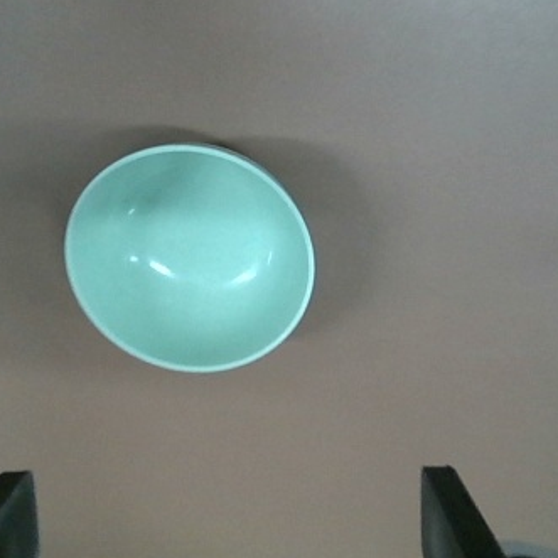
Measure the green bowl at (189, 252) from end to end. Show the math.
True span: about 13.9 cm
Edges: (66, 258), (312, 258)
Span in the image = 312 - 66 = 246 px
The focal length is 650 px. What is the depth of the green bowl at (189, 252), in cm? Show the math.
Distance = focal length * true span / span in the image = 650 * 13.9 / 246 = 36.7 cm
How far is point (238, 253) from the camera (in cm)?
40.3
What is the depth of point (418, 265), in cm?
40.5
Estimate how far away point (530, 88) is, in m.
0.36
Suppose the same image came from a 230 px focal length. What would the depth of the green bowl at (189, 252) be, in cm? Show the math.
Distance = focal length * true span / span in the image = 230 * 13.9 / 246 = 13.0 cm
